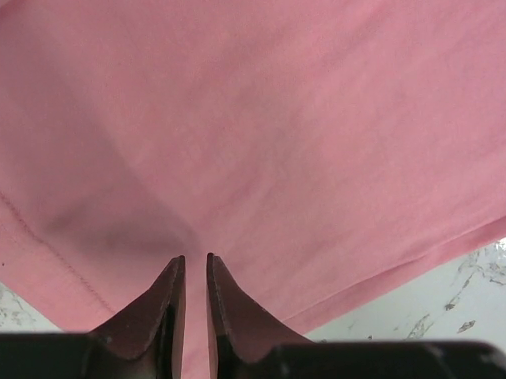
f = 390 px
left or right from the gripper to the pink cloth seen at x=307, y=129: right
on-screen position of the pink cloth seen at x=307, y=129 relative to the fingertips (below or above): above
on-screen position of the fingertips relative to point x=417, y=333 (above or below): above
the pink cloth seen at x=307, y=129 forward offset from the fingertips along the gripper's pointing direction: 1.3 in
